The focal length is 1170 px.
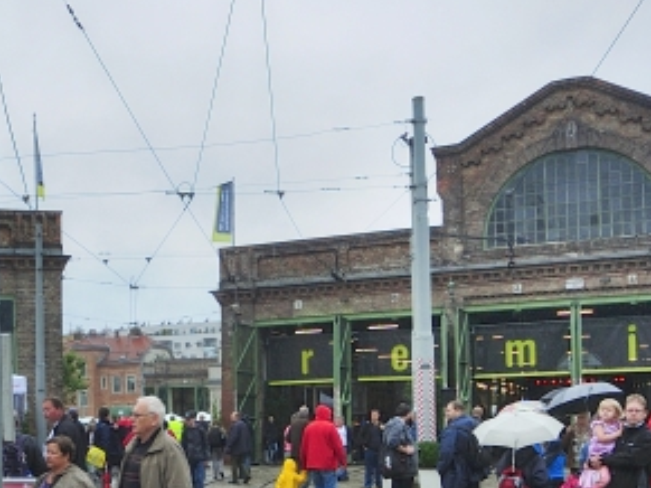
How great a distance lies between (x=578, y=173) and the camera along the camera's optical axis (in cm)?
3301

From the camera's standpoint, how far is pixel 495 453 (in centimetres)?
1585

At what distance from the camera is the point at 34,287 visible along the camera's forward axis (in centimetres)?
3266

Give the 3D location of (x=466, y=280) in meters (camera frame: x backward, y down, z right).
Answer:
(-33.11, 1.02, 3.70)

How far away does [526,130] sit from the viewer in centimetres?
3322

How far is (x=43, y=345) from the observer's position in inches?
1255

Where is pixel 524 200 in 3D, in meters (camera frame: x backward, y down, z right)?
(-33.35, -1.19, 5.26)

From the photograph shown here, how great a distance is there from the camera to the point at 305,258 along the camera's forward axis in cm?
3486

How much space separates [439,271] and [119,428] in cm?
1325

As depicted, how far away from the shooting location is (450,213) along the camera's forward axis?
33.6m

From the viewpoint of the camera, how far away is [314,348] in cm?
3461

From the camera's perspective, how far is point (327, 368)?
34.4m

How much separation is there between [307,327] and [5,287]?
8.93m

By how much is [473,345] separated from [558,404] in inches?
533

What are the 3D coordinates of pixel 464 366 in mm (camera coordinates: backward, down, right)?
(-32821, 3329, 3613)
